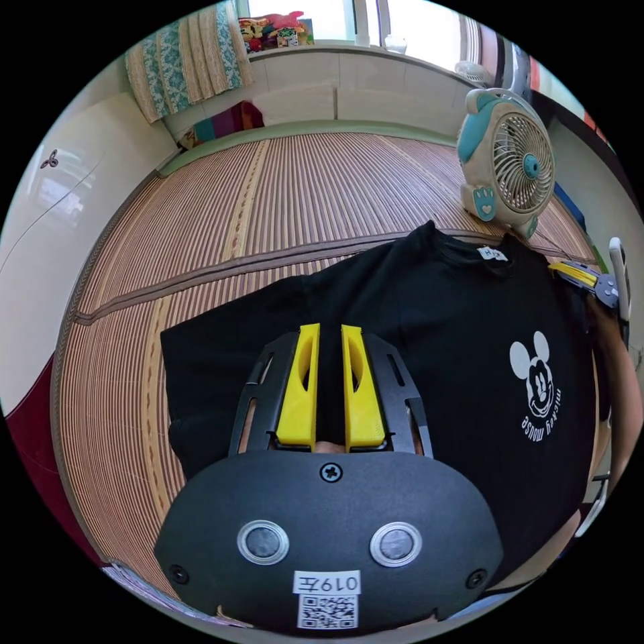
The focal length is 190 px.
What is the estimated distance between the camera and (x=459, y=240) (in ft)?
0.716

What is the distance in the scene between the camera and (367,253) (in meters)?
0.204

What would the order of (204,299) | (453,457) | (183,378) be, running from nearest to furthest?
(453,457), (183,378), (204,299)

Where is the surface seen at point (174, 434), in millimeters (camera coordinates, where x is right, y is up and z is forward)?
(-158, -112, 140)

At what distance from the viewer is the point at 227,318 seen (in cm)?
19.1

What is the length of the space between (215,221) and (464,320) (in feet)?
1.306

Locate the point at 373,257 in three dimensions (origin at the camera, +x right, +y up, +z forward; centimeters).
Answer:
(5.4, 7.9, 20.1)

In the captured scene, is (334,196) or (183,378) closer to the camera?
(183,378)

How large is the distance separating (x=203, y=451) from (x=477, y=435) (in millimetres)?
269

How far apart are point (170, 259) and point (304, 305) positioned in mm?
263

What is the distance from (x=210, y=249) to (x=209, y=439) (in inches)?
10.07

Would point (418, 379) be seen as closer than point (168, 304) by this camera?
Yes

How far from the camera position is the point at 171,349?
0.588 feet

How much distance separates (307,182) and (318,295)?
0.267m

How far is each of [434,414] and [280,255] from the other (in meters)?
0.245

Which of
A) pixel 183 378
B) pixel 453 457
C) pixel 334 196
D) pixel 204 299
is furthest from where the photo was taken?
pixel 334 196

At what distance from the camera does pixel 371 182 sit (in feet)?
0.954

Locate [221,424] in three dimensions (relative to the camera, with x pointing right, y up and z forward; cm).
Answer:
(-9.8, -9.2, 14.9)

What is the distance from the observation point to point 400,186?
0.942ft

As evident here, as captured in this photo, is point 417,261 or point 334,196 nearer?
point 417,261

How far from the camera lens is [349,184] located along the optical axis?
288 mm

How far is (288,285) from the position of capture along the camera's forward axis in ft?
0.641

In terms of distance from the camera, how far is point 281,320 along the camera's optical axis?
18.5cm
